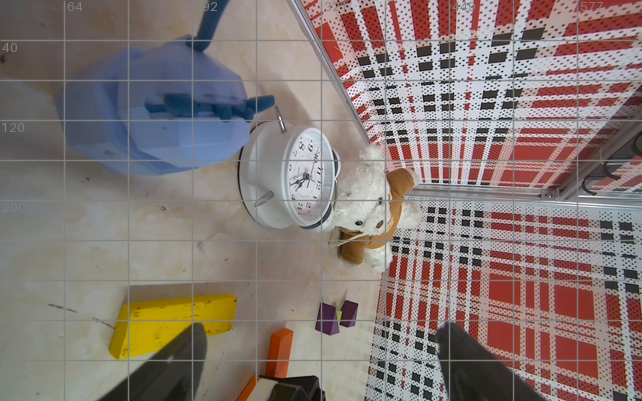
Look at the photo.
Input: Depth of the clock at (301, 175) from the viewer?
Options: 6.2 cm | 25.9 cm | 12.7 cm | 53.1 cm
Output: 25.9 cm
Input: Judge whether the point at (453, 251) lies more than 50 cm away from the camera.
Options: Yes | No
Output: Yes
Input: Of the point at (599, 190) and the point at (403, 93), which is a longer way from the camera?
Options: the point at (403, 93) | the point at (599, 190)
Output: the point at (599, 190)
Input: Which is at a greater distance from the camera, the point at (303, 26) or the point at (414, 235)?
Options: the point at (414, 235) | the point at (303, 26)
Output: the point at (414, 235)
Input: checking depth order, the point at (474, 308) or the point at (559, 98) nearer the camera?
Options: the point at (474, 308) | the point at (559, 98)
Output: the point at (559, 98)
